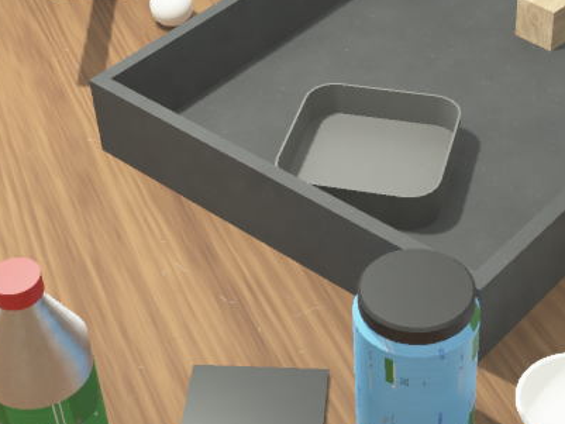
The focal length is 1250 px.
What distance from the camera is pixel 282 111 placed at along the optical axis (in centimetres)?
112.5

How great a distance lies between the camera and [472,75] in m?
1.150

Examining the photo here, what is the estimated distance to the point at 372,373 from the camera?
0.776 meters

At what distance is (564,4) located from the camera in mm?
1153

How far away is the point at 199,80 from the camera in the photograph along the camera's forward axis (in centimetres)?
114.3

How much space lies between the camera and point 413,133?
1.085m

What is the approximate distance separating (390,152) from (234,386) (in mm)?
283

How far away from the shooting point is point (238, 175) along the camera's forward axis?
971mm

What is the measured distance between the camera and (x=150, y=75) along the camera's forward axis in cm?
109.0

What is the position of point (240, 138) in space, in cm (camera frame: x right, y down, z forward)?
(-3.7, -6.4, 109.9)

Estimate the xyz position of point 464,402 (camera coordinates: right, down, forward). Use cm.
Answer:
(11.5, 12.0, 79.4)

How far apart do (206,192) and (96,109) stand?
132mm
